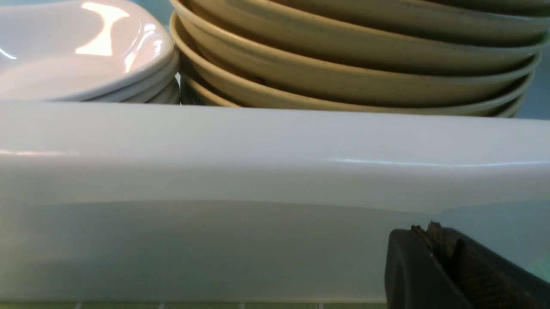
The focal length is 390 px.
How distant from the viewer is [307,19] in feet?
0.582

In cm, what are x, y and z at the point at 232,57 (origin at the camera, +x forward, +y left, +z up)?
(20.3, 2.3, 5.4)

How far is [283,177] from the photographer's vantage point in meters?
0.137

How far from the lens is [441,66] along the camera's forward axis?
0.186 meters

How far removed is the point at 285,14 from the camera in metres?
0.179

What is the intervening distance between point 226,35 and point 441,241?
143 mm

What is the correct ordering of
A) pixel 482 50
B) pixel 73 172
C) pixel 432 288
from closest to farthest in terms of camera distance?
pixel 432 288 → pixel 73 172 → pixel 482 50

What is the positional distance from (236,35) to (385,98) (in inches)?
3.17

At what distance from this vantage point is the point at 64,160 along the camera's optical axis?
129 mm

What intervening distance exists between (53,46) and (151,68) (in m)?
0.091

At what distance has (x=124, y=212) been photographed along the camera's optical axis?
14.5 centimetres

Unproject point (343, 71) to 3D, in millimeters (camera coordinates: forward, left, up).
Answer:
(185, -32, 42)

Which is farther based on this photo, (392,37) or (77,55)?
(77,55)

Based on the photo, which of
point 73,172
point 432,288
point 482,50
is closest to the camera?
point 432,288

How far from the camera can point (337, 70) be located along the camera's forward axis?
7.30 inches

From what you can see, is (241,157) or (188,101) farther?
(188,101)

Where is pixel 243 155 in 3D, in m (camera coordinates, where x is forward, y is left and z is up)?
(0.135, 0.012, 0.001)

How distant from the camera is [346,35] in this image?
0.583ft

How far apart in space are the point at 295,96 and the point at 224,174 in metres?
0.078

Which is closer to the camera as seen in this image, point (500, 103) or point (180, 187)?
point (180, 187)

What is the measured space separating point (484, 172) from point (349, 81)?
0.245 feet

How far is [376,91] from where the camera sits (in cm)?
19.0
